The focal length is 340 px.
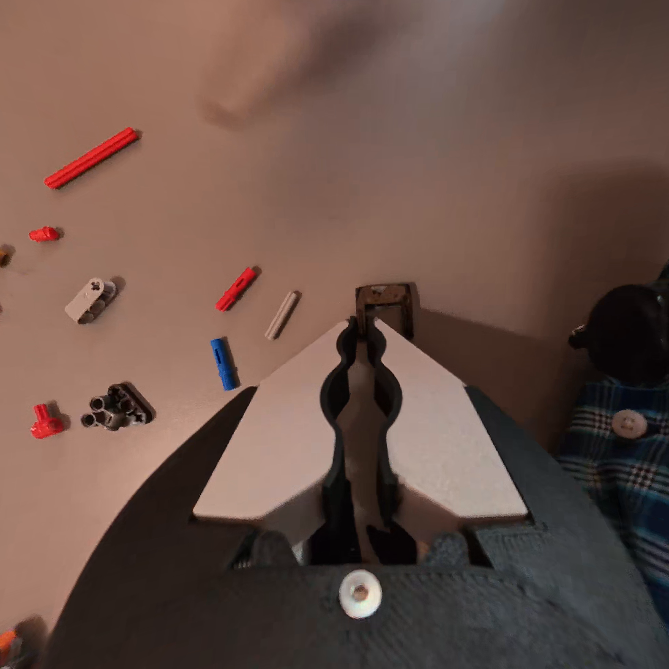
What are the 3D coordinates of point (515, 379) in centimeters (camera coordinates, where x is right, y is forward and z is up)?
(8.2, 14.3, -2.1)

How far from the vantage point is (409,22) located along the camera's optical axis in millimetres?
163

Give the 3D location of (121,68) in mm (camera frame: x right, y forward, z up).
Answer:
(-98, 181, 124)

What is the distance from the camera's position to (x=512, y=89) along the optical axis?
0.505 feet

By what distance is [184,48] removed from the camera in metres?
0.177

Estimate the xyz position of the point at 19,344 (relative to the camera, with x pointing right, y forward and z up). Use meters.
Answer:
(-0.147, 0.177, -0.007)

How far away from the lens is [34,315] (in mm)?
177

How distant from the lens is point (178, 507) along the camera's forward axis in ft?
0.215

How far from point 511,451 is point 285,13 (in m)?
0.209

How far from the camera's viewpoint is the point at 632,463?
0.102m

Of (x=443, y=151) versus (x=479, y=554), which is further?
(x=443, y=151)

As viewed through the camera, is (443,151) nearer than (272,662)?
No

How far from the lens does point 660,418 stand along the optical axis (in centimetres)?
10.6

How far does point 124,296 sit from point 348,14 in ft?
0.547

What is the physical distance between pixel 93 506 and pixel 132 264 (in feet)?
0.377

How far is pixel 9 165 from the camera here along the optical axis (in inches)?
7.27

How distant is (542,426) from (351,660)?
13.5 centimetres

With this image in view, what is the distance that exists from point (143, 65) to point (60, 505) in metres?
0.211

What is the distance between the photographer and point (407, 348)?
11.0cm

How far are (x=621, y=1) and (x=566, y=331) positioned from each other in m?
0.147
